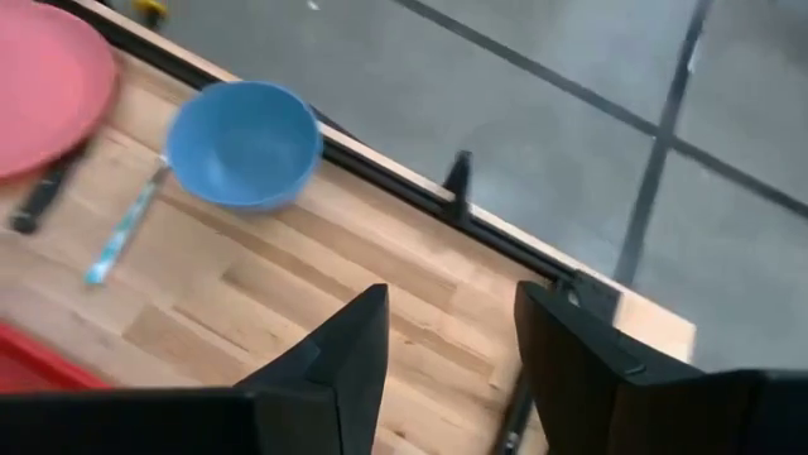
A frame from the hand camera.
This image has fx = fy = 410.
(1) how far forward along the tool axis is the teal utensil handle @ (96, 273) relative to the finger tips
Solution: Depth-wise, along the approach, the teal utensil handle @ (96, 273) lies in front of the fingers by 26.4 centimetres.
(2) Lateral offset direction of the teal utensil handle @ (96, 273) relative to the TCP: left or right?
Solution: Horizontally, the teal utensil handle @ (96, 273) is offset from the gripper to the left.
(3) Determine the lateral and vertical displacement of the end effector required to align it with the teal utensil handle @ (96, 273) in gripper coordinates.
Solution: To center the teal utensil handle @ (96, 273) on the tool axis, the gripper moves 32.4 centimetres left and 12.5 centimetres down.
